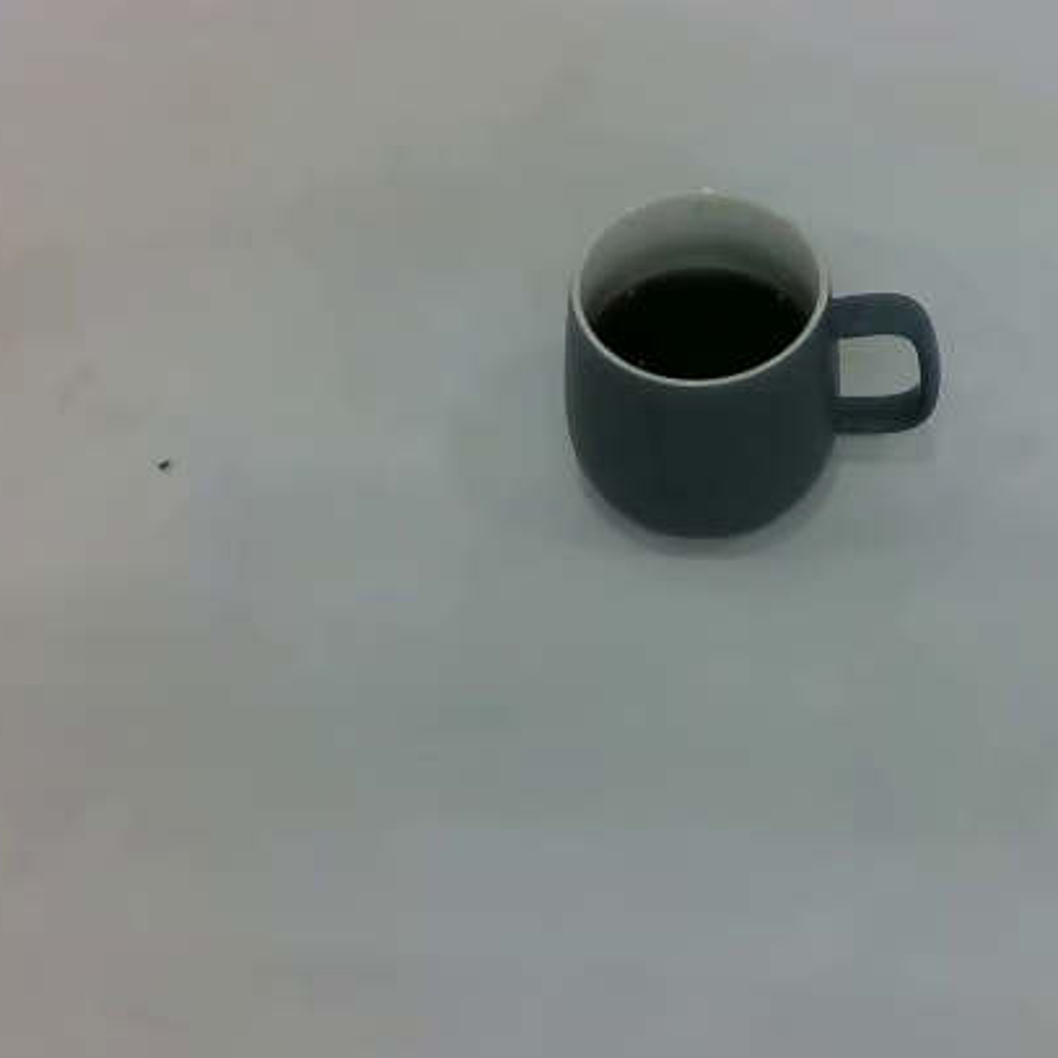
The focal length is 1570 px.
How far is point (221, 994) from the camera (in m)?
0.488
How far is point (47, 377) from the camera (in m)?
0.602
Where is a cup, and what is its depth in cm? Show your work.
Location: (696, 452)
Edges: (634, 207), (814, 483)
Apparent size = √((814 - 634)² + (483 - 207)²) = 330 px
Actual size ≈ 11.3 cm
Distance = focal length · actual size / apparent size = 1570 · 11.3 / 330 = 53.8 cm
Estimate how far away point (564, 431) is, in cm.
59.2
